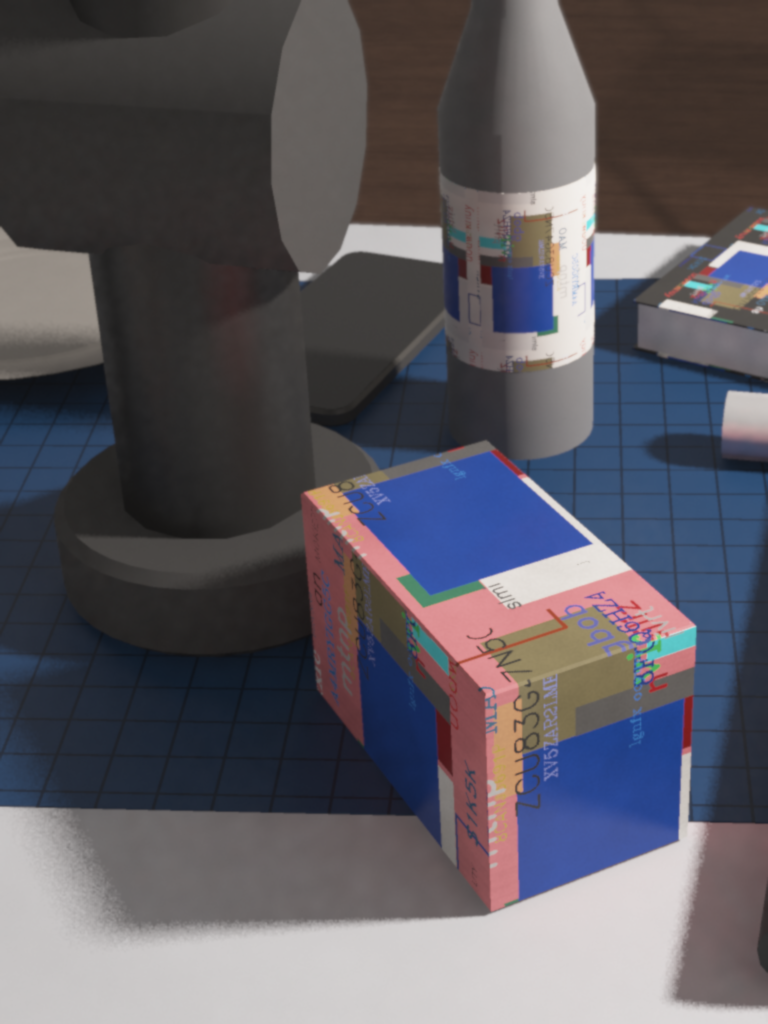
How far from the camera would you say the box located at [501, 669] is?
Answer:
20.6 inches
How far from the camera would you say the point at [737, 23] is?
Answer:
150.9 inches
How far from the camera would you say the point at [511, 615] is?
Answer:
21.5 inches
